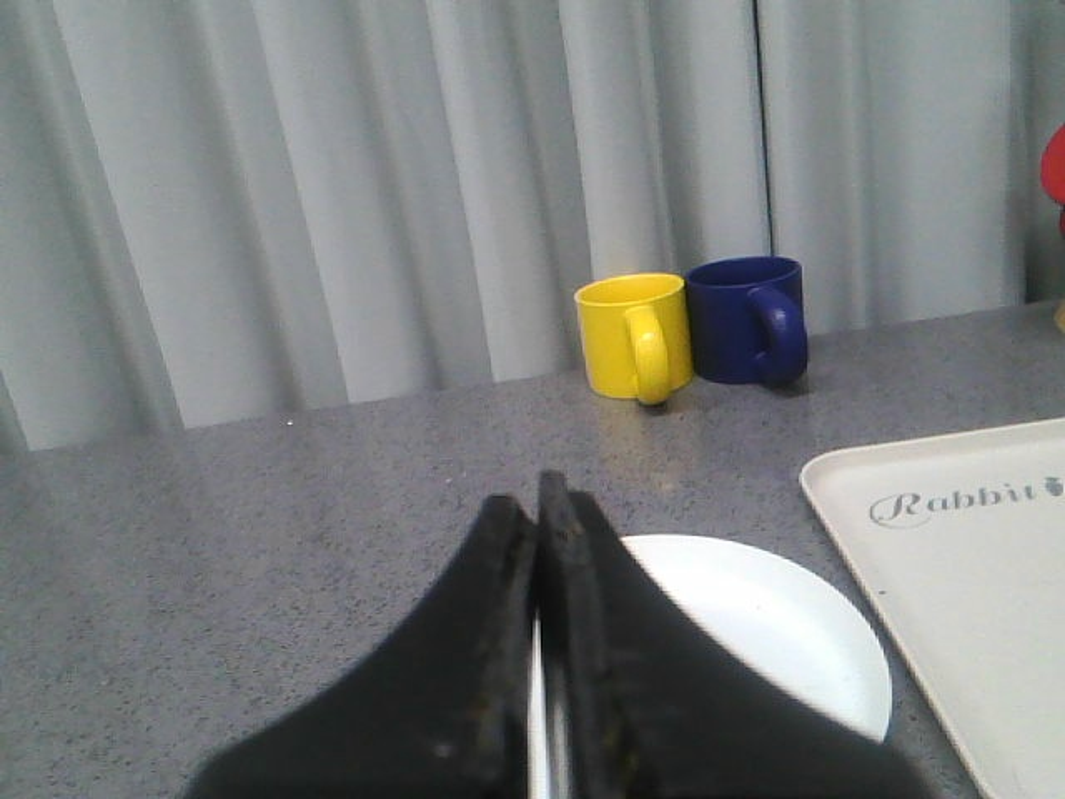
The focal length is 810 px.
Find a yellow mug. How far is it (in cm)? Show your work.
Position in the image: (634, 315)
Endpoints: (583, 346), (687, 333)
Size in the image = sqrt((687 - 583)^2 + (346 - 333)^2) = 105 px
Physical size ≈ 8.3 cm
Distance = focal length * physical size / size in the image = 810 * 8.3 / 105 = 64.0 cm
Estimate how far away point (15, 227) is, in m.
0.70
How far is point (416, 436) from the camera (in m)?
0.64
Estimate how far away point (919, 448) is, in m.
0.47
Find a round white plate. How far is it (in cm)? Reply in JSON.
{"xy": [767, 608], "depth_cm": 37.3}
